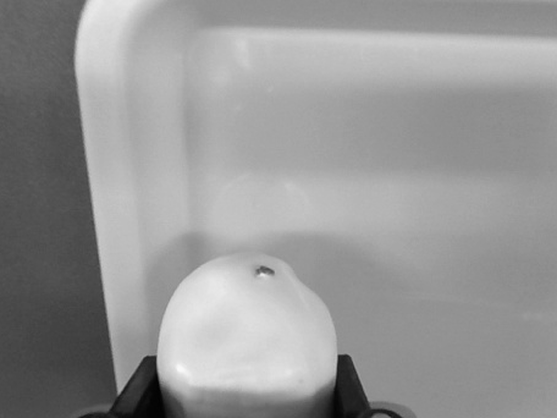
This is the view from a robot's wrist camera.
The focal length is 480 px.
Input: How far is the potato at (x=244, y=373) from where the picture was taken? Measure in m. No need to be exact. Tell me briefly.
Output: It's roughly 0.13 m from the lens.
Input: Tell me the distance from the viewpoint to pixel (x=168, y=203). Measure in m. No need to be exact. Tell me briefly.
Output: 0.17 m from the camera.
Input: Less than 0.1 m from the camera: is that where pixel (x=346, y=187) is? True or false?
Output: false
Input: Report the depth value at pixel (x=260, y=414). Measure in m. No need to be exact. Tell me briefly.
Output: About 0.13 m.
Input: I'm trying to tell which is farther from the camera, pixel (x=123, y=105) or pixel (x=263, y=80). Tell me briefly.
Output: Probably pixel (x=263, y=80).
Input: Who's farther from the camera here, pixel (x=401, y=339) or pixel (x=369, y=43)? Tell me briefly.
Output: Pixel (x=401, y=339) sits farther back.
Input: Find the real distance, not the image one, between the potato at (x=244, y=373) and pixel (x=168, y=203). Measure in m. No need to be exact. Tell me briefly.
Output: About 0.07 m, straight-line.
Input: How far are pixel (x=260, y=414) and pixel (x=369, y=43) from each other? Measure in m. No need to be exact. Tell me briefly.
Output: It's about 0.12 m.
